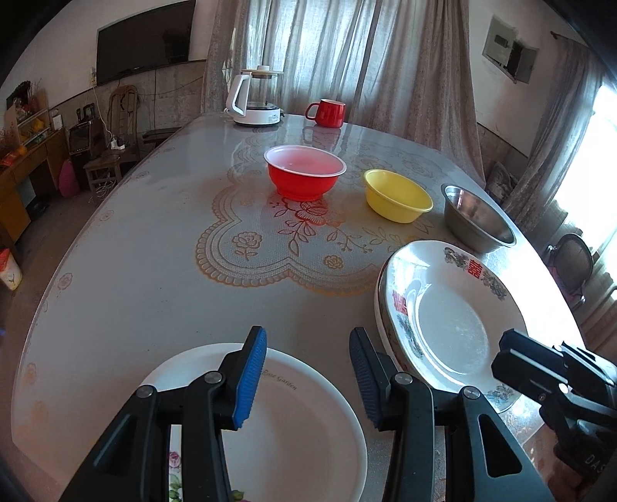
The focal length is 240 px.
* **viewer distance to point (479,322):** 22.3 cm
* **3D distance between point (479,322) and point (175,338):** 31.8 cm
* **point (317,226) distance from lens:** 29.2 cm
